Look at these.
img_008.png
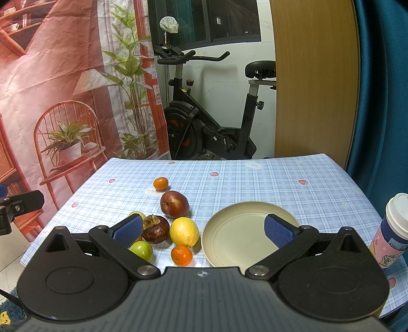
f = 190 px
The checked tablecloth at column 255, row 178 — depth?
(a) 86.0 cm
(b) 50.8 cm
(b) 50.8 cm
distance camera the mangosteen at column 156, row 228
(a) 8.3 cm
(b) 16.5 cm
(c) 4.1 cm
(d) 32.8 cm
(d) 32.8 cm
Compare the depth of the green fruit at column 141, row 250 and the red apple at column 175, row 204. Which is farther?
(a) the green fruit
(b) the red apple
(b) the red apple
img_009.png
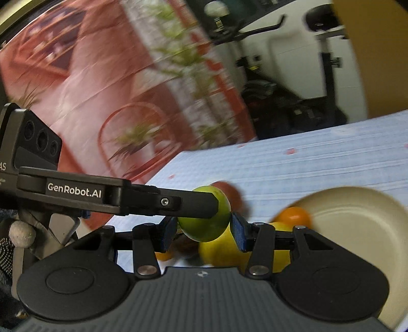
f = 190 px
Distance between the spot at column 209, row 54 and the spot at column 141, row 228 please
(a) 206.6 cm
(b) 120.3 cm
(b) 120.3 cm
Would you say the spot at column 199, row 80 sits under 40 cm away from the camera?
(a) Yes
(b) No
(b) No
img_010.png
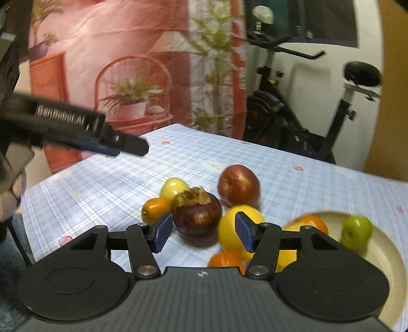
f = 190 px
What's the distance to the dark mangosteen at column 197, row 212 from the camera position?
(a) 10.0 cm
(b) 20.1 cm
(b) 20.1 cm
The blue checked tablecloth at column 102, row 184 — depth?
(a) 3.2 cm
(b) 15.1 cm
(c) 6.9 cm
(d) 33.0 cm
(d) 33.0 cm
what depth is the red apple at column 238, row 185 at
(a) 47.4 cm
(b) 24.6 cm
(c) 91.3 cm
(b) 24.6 cm
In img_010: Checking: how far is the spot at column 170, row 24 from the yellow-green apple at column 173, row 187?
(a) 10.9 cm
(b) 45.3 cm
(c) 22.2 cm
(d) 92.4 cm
(d) 92.4 cm
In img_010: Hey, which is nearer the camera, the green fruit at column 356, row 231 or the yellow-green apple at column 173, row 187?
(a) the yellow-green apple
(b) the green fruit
(b) the green fruit
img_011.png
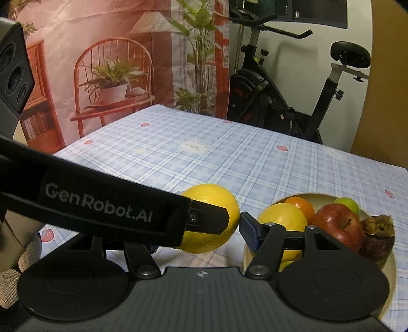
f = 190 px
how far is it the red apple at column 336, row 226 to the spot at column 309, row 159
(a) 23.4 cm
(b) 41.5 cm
(a) 23.4 cm
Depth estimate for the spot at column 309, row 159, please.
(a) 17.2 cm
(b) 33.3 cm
(b) 33.3 cm
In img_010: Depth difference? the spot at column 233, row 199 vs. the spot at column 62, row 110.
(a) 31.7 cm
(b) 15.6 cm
(b) 15.6 cm
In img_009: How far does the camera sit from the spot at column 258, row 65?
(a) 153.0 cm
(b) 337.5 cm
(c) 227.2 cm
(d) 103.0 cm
(d) 103.0 cm
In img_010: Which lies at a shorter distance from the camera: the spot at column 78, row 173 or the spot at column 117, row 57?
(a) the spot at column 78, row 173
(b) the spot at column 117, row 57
(a) the spot at column 78, row 173
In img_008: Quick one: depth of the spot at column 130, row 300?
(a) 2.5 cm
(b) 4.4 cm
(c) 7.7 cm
(b) 4.4 cm
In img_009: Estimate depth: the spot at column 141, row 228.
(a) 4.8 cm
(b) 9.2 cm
(b) 9.2 cm
